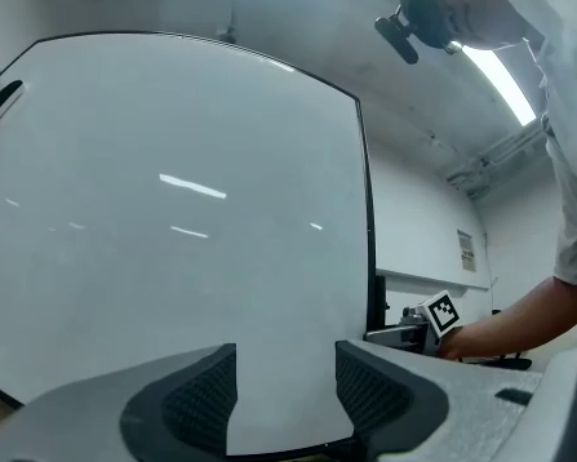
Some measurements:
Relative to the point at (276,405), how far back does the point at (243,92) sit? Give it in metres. That's about 0.17 m.
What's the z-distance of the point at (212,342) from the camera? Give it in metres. That's 0.23 m.
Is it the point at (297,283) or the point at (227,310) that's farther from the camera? the point at (297,283)
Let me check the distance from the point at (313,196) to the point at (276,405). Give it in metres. About 0.36 m, straight-line.
